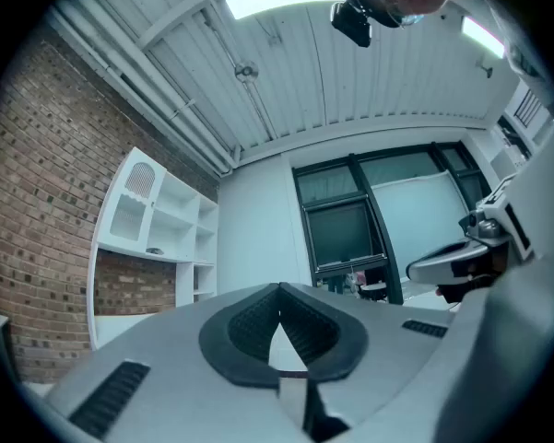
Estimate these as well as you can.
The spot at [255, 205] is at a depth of 5.5 ft.
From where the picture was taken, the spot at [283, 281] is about 4.3 ft away.
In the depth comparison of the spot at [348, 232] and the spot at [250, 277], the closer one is the spot at [250, 277].
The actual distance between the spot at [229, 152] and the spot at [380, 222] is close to 7.3 ft.
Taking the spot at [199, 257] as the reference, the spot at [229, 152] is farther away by 1.9 ft.
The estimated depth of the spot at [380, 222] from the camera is 4.6 ft.
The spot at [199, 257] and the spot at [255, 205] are 2.8 ft apart.
